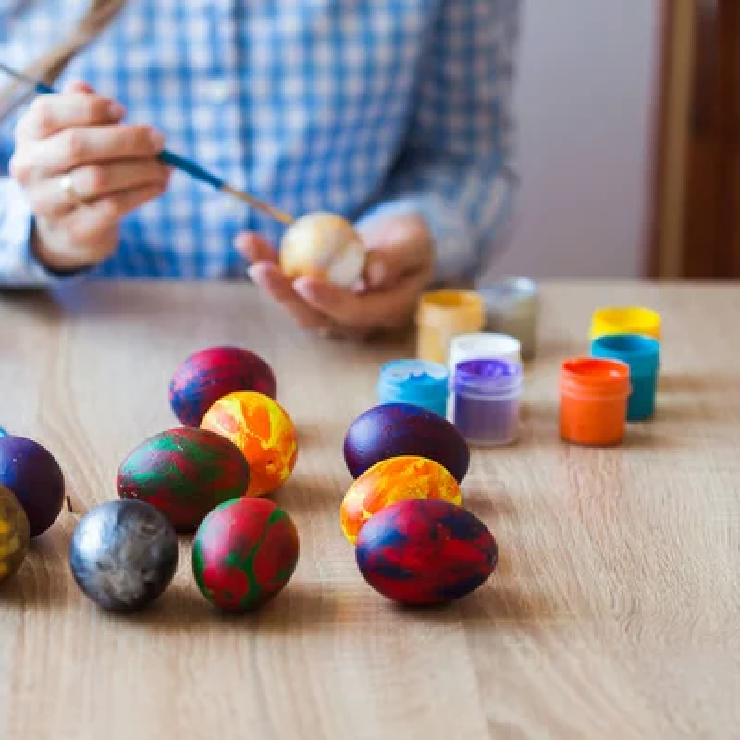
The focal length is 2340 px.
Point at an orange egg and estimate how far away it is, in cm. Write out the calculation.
Pixel: (394, 489)
Opposite edges: (339, 509), (448, 472)
Size in pixels = sqrt((448 - 339)**2 + (509 - 472)**2) = 115 px
True size ~ 4.7 cm
Distance from the camera = focal length * true size / size in pixels = 2340 * 4.7 / 115 = 95.6 cm
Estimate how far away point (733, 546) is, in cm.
95.3
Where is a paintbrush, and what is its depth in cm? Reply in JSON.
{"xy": [172, 158], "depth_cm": 118.9}
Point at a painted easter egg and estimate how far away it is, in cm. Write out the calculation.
Pixel: (426, 552)
Opposite edges: (356, 552), (496, 554)
Size in pixels = sqrt((496 - 356)**2 + (554 - 552)**2) = 140 px
True size ~ 5.4 cm
Distance from the camera = focal length * true size / size in pixels = 2340 * 5.4 / 140 = 90.3 cm
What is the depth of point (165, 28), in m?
1.343
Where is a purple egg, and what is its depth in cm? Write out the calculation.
Pixel: (404, 439)
Opposite edges: (346, 435), (468, 446)
Size in pixels = sqrt((468 - 346)**2 + (446 - 435)**2) = 122 px
True size ~ 5.2 cm
Distance from the camera = focal length * true size / size in pixels = 2340 * 5.2 / 122 = 99.7 cm
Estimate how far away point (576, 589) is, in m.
0.919
